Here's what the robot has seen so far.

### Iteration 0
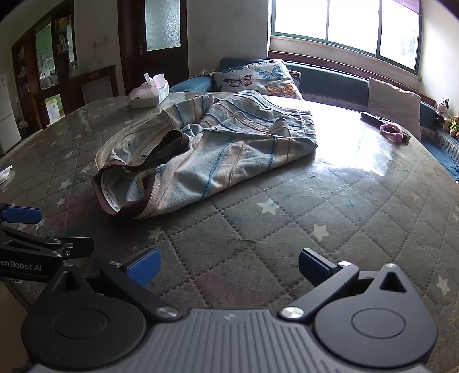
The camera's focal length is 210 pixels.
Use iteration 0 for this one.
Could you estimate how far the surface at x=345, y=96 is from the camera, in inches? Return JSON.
{"answer_in": 60.3}
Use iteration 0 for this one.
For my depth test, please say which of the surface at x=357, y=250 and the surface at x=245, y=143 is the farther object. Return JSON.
{"answer": "surface at x=245, y=143"}

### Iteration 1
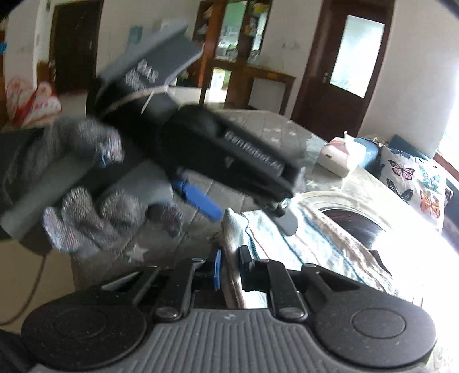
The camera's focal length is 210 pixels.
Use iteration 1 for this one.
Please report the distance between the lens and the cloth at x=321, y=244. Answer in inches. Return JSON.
{"answer_in": 9.7}
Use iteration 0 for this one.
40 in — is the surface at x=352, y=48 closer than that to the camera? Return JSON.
{"answer": false}
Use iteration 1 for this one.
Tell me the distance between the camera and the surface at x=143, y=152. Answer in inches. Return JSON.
{"answer_in": 5.1}
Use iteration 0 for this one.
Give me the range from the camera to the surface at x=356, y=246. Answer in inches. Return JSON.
{"answer_in": 7.0}
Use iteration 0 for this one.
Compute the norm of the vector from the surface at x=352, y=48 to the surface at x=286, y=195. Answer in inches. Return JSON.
{"answer_in": 111.4}
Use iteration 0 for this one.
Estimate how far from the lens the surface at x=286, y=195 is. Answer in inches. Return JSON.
{"answer_in": 9.2}
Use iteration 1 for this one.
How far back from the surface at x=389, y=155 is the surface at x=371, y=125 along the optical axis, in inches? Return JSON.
{"answer_in": 15.0}
